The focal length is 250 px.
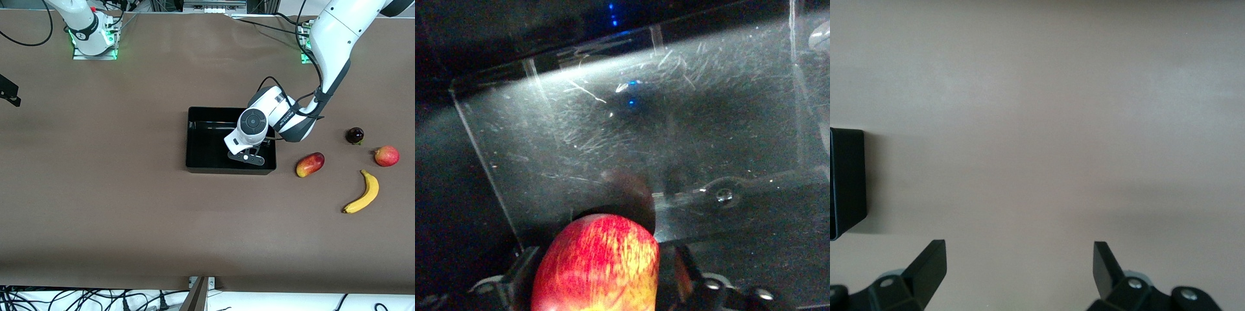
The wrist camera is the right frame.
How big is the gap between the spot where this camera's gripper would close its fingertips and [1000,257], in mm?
506

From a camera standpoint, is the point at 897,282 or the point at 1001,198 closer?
the point at 897,282

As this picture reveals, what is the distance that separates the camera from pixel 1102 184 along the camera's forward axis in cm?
59.7

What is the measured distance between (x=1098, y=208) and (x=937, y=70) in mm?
498

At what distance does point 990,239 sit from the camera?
24.35 inches

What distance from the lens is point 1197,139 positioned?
580 mm

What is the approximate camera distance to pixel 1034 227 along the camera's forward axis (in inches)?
24.12

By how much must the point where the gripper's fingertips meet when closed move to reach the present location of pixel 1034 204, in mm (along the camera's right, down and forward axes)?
(0, 56, 442)

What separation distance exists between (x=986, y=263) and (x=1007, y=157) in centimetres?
27.5

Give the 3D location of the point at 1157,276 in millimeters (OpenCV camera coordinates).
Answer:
(295, 302, 622)

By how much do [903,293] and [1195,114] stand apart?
0.648 m

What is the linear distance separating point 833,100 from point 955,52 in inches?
12.32

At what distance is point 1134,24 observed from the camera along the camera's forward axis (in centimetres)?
55.2

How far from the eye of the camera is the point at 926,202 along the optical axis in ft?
2.004

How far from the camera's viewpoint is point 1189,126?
576 mm

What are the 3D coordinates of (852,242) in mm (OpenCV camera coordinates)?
(-471, 218, 627)

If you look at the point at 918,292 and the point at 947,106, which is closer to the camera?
the point at 918,292

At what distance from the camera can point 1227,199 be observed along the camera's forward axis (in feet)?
1.952

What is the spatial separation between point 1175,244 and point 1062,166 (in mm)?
341

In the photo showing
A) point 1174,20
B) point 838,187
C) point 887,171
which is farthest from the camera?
point 887,171

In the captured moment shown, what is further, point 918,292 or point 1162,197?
point 1162,197

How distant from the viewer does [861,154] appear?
22.90 inches

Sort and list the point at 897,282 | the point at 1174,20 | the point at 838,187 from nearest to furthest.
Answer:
the point at 897,282, the point at 838,187, the point at 1174,20

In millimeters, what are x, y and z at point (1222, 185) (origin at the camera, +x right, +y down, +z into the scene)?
(435, 69, 591)

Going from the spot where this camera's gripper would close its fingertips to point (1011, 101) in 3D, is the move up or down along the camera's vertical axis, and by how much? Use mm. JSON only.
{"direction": "up", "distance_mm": 187}

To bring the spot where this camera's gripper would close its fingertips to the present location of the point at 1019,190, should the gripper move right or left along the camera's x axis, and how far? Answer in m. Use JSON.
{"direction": "left", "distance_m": 0.036}

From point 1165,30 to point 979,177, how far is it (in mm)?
540
